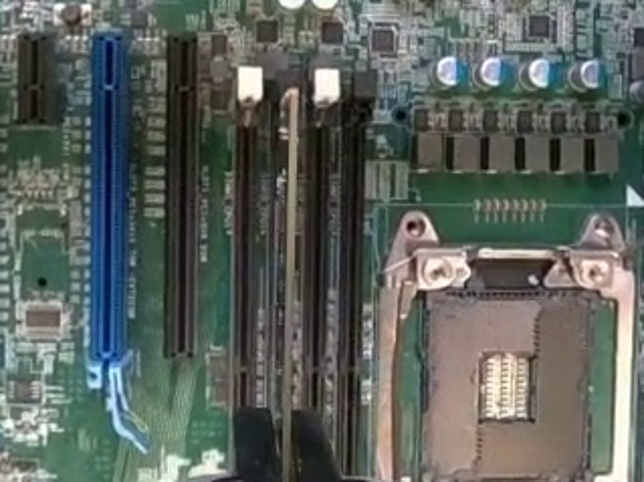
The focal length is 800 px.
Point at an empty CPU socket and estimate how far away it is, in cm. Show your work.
Location: (507, 374)
Endpoints: (428, 386), (589, 392)
Size in the image = sqrt((589 - 428)^2 + (392 - 386)^2) = 161 px
True size: about 4.9 cm
Distance = focal length * true size / size in the image = 800 * 4.9 / 161 = 24.3 cm
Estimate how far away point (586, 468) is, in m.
0.233
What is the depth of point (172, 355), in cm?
22.3
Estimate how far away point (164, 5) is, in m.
0.228
